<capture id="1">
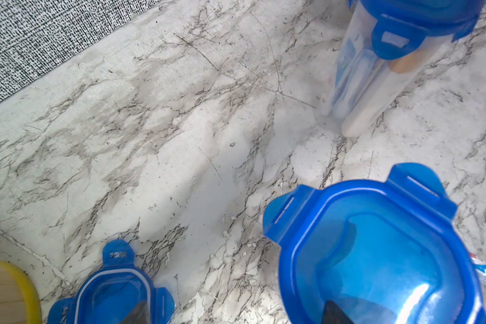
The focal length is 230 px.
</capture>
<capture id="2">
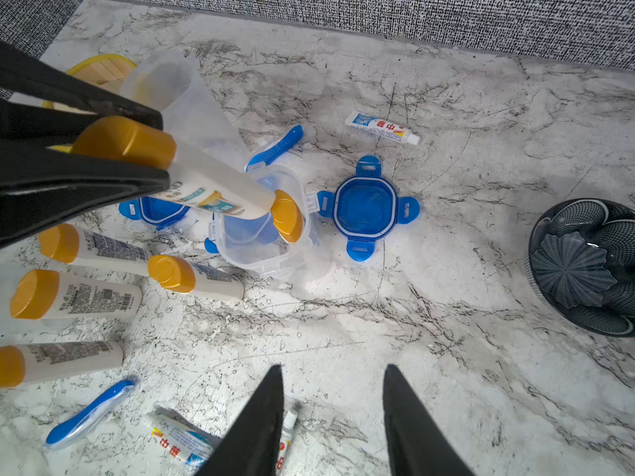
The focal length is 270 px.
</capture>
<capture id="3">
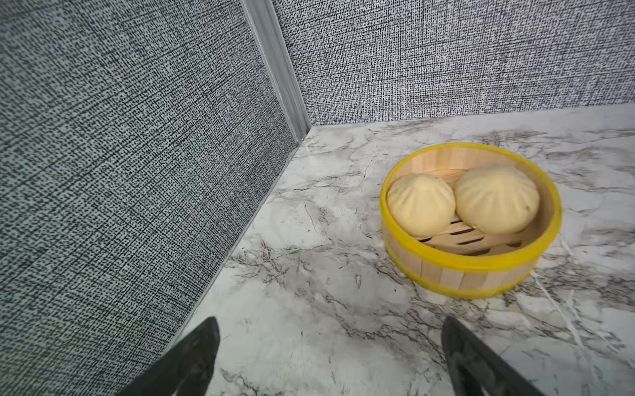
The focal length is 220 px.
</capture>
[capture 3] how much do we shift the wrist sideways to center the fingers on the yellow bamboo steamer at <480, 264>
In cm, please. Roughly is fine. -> Right 13 centimeters.
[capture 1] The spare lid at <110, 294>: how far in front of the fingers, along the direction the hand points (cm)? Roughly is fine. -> About 9 centimeters.
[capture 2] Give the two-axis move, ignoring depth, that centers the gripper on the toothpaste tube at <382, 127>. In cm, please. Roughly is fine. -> Right 6 centimeters; up 4 centimeters.
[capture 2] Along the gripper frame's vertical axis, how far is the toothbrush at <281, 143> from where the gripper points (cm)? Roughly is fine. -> Up 2 centimeters.
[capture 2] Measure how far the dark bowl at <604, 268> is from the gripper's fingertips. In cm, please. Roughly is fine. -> About 33 centimeters.
